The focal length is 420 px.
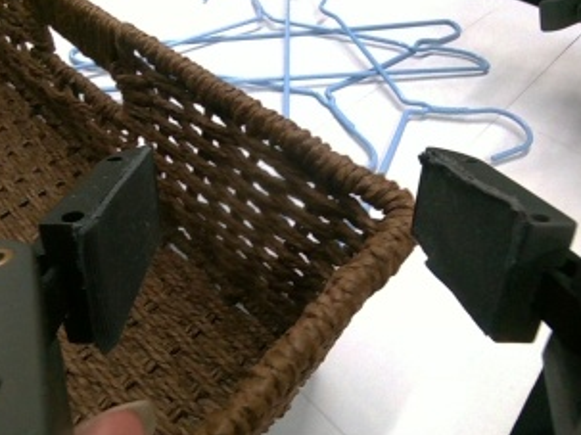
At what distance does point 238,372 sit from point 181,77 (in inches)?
5.33

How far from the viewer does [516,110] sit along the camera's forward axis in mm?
382

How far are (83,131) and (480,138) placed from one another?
11.73 inches

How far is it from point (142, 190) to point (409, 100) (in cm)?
30.9

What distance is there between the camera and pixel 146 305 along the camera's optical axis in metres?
0.210

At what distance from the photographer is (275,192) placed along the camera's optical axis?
155 mm

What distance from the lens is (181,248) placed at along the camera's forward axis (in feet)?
0.768

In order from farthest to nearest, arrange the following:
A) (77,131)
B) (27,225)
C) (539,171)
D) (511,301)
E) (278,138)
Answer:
(539,171) → (77,131) → (27,225) → (278,138) → (511,301)

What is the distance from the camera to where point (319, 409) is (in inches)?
7.69

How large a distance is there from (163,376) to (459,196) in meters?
0.158

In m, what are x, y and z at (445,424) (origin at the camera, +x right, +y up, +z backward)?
(0.072, -0.097, -0.202)

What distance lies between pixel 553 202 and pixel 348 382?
21.3 cm

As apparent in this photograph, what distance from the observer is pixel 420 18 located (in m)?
0.471

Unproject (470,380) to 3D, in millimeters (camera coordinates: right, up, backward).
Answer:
(91, -82, -218)

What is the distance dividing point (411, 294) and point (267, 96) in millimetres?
194

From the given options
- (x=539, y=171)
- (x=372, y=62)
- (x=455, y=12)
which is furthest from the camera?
(x=455, y=12)

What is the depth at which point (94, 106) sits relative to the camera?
220 millimetres

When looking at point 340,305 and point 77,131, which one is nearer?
point 340,305

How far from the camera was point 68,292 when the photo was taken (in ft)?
0.250

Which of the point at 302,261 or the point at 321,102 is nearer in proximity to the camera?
the point at 302,261

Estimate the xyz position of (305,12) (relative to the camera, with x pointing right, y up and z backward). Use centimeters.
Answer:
(1.6, 22.0, -44.5)

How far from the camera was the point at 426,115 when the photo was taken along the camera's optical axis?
1.170 feet

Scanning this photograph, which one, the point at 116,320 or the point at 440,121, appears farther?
the point at 440,121
